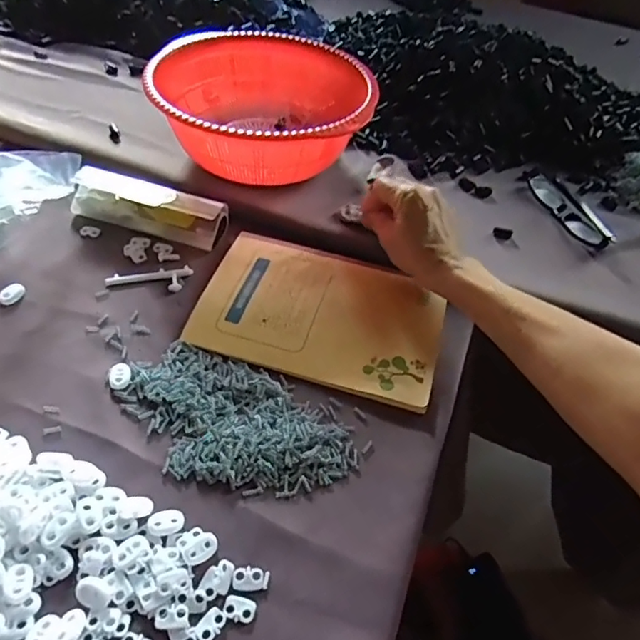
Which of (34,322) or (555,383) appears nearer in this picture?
(555,383)

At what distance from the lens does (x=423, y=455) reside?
1.317ft

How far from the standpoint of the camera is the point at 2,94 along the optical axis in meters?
0.683

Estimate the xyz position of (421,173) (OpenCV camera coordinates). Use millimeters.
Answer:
(119, -171, 636)

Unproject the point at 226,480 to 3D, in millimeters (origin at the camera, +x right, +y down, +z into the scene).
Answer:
(-64, 110, 372)

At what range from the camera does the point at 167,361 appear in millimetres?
436

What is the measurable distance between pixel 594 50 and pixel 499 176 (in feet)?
2.058

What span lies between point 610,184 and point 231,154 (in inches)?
17.72

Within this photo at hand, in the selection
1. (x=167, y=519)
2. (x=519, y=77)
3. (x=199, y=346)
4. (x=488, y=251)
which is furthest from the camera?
(x=519, y=77)

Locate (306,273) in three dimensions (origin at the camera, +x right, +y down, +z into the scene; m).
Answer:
(-0.013, -0.043, 0.505)

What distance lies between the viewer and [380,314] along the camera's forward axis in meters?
0.481

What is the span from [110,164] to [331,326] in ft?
1.098

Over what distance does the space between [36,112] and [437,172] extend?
487 millimetres

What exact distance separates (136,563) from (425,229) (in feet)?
1.087

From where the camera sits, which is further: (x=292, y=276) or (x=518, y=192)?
(x=518, y=192)

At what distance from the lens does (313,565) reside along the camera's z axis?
0.340 metres

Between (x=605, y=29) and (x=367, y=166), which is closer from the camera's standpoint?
(x=367, y=166)

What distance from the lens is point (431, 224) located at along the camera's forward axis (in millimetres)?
469

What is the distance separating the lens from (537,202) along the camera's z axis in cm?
61.7

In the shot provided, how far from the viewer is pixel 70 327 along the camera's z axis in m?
0.454

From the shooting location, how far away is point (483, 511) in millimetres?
932

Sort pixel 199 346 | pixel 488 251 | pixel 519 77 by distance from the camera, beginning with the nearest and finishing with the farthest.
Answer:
pixel 199 346, pixel 488 251, pixel 519 77

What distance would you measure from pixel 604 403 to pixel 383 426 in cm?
15.2
